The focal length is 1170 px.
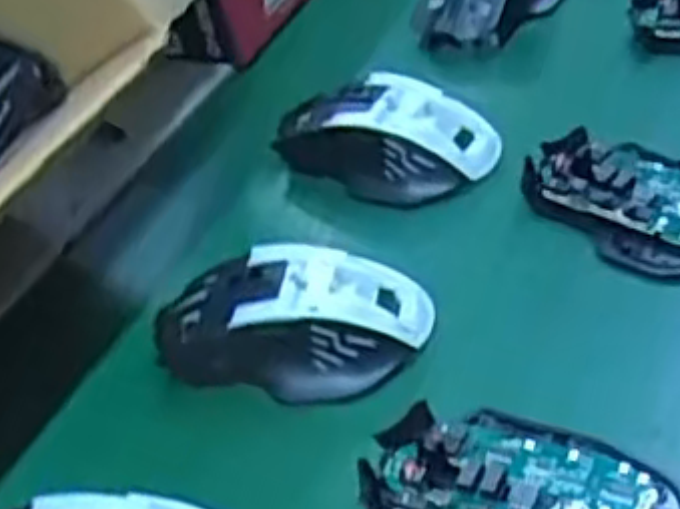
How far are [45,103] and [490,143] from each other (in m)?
0.212

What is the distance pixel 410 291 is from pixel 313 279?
45 mm

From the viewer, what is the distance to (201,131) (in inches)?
25.71

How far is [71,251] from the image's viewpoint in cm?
61.2

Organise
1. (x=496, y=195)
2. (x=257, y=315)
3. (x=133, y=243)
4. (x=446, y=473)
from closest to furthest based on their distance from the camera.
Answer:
(x=446, y=473) < (x=257, y=315) < (x=496, y=195) < (x=133, y=243)

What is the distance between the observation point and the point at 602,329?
1.610 feet

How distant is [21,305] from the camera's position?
2.008 ft

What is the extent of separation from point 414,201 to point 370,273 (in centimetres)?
7.4

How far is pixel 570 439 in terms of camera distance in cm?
43.5

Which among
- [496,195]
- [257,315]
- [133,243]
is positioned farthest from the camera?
[133,243]

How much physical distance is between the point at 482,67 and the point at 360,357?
0.259 m

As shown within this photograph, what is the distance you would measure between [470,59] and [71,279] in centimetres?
25.3

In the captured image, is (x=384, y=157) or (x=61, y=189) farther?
(x=61, y=189)

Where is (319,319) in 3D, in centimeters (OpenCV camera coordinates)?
(-0.8, 2.6, 47.7)

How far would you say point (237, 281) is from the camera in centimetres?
50.0

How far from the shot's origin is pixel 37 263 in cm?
60.5

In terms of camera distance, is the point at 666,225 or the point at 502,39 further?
the point at 502,39

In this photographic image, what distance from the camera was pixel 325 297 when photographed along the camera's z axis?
0.485 m

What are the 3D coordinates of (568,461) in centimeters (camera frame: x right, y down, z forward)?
(8.4, 7.6, 42.4)

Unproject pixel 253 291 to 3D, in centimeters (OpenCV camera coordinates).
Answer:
(-3.5, 1.5, 49.0)

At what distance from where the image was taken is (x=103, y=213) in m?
0.626

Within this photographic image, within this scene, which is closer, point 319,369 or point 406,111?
point 319,369

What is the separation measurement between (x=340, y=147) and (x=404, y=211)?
0.045 m
